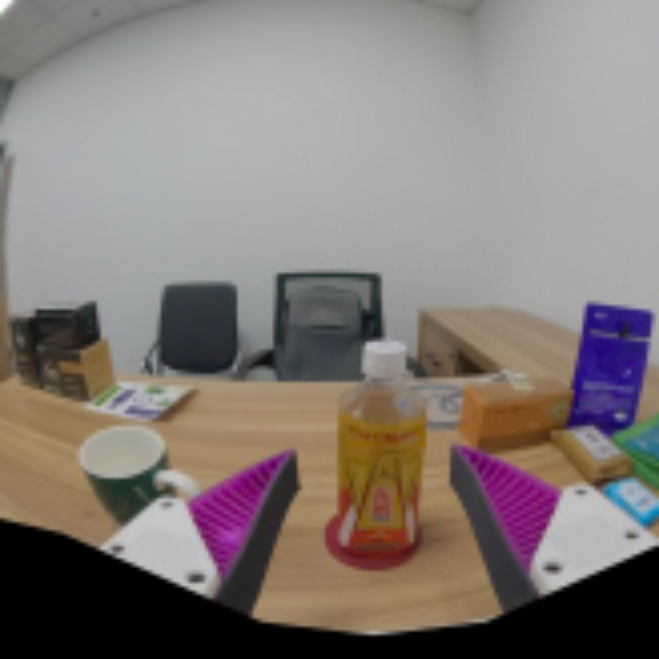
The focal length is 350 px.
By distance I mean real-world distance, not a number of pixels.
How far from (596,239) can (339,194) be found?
122.6cm

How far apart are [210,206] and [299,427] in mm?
1480

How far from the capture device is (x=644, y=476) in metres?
0.288

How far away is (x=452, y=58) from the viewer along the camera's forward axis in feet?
5.019

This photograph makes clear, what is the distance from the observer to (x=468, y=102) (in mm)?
1604

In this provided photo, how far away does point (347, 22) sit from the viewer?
4.637 ft

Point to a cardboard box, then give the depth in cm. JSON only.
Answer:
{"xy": [504, 407], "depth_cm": 43.5}

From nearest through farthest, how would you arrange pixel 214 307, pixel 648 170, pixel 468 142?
pixel 648 170, pixel 214 307, pixel 468 142

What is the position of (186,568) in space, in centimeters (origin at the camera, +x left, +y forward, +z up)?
(3.6, 6.3, -5.7)

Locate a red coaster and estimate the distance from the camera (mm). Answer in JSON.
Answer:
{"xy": [375, 560], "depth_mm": 268}

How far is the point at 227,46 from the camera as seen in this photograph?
55.71 inches

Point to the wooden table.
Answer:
[46,472]

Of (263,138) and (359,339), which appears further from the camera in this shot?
(263,138)

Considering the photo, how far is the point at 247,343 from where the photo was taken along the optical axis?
1855 millimetres

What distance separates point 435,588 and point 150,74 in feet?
7.836

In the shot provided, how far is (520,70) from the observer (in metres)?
1.211

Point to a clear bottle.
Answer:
(379,460)

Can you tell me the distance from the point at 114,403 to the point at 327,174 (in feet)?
4.871

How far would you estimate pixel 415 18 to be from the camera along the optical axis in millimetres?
1439

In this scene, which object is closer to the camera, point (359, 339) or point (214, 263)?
point (359, 339)

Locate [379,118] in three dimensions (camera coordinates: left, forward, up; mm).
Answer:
(-234, 1597, 1109)
